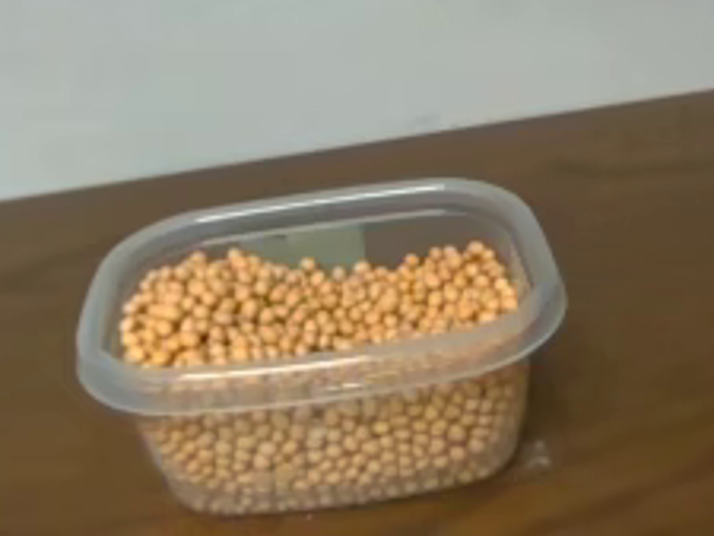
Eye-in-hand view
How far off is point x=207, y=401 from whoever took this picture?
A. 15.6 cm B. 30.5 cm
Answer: B
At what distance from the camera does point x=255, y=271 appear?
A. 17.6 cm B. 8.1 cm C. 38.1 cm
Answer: C
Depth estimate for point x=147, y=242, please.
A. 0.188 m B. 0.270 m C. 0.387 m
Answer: C
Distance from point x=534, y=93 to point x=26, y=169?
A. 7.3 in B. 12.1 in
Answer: B
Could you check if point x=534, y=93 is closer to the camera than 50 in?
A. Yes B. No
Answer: A
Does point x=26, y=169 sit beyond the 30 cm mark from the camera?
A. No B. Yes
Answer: B
